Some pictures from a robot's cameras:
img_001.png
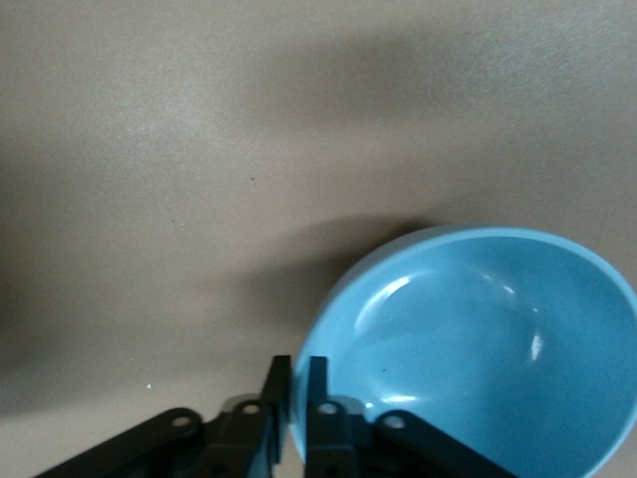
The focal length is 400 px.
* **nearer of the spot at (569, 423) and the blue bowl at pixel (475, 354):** The spot at (569, 423)
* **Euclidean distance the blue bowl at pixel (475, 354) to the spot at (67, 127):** 203 millimetres
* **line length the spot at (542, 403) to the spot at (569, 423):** 13 millimetres
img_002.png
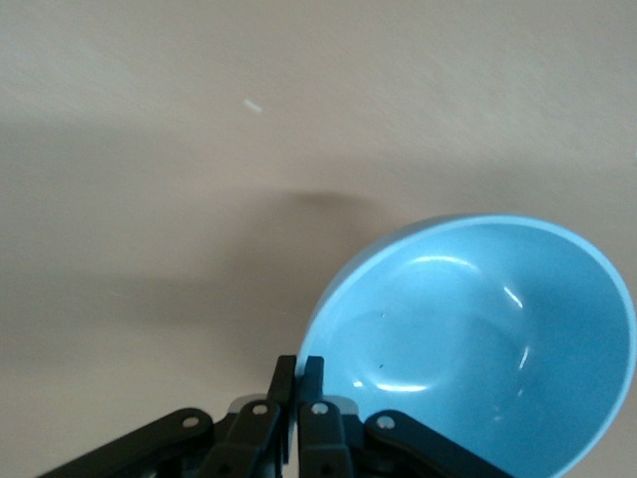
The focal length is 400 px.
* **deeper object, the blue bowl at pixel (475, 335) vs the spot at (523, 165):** The spot at (523, 165)
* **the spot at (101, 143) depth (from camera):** 207 millimetres
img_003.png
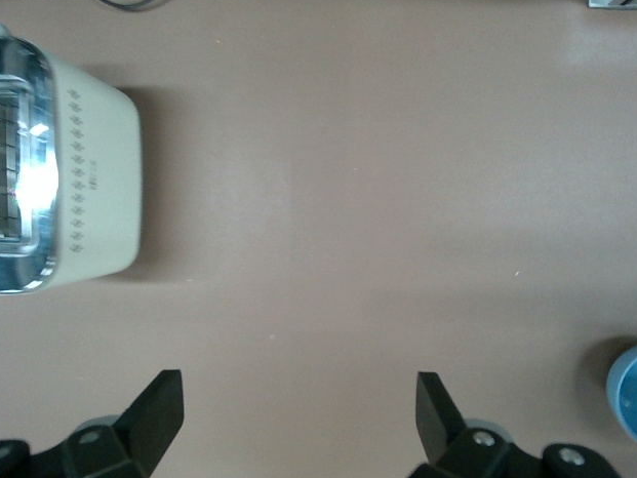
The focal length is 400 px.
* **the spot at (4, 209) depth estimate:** 413 millimetres
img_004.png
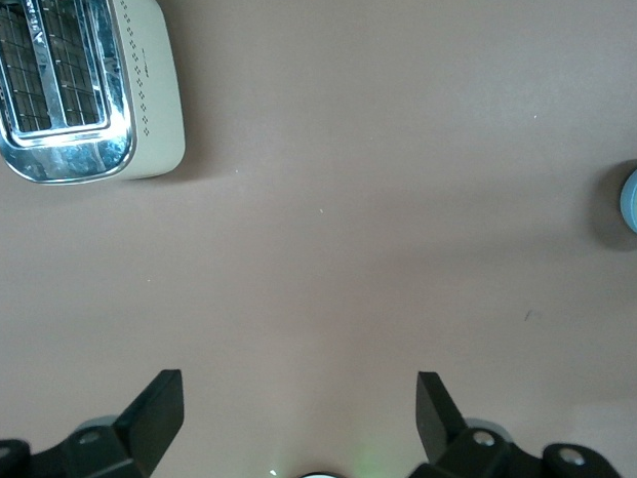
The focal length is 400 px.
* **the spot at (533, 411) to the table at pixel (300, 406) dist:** 392 millimetres
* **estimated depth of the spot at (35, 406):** 679 millimetres
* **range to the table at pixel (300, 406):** 664 millimetres
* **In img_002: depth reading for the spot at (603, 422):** 151 millimetres
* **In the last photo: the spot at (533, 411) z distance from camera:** 653 millimetres
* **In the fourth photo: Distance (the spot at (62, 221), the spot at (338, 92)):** 468 millimetres
